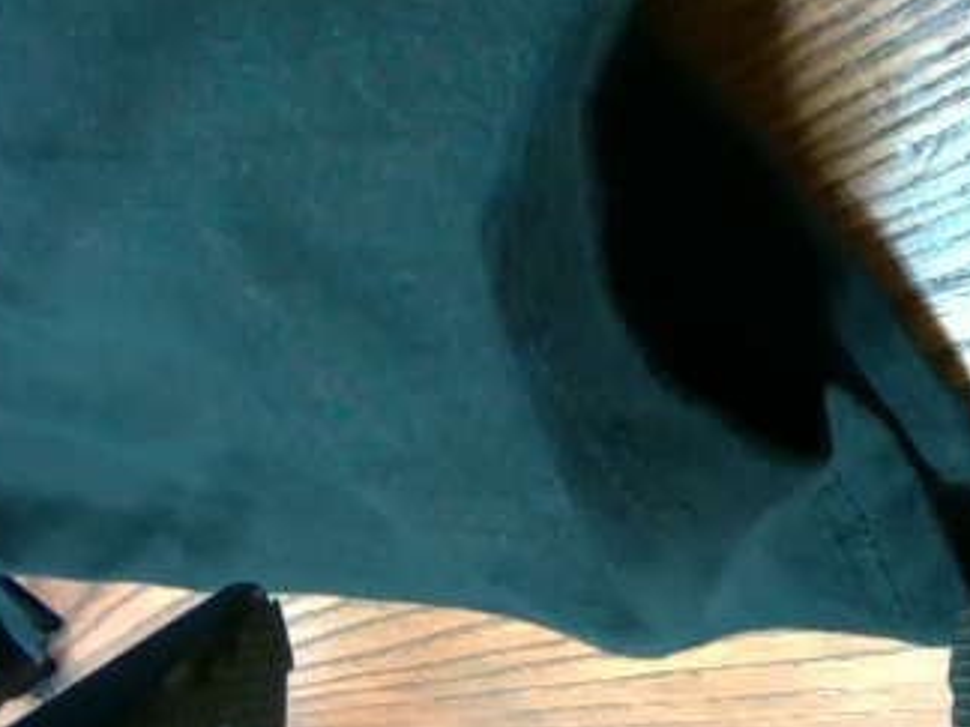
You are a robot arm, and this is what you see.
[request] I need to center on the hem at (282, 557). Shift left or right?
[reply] left
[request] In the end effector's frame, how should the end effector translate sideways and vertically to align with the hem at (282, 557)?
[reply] left by 8.5 cm and down by 9.2 cm
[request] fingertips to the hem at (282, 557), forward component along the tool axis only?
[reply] roughly 12.0 cm
